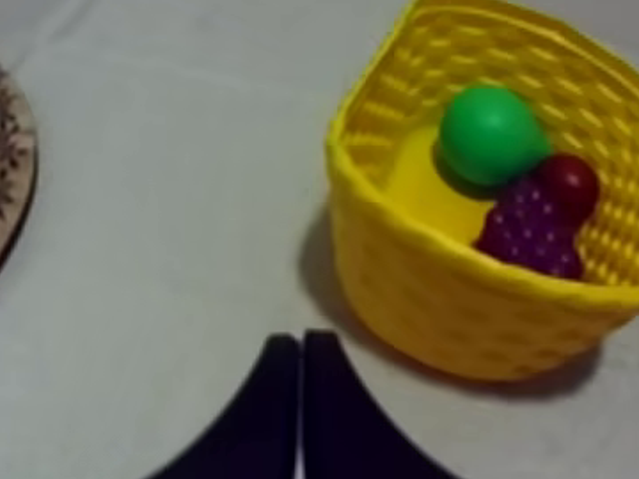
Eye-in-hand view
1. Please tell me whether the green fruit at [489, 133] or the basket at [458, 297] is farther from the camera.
The green fruit, by depth.
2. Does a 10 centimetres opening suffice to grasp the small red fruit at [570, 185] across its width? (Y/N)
Y
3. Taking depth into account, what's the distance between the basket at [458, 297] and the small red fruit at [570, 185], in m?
Just about 0.153 metres.
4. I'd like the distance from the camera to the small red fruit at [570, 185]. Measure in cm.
40.1 centimetres or so.
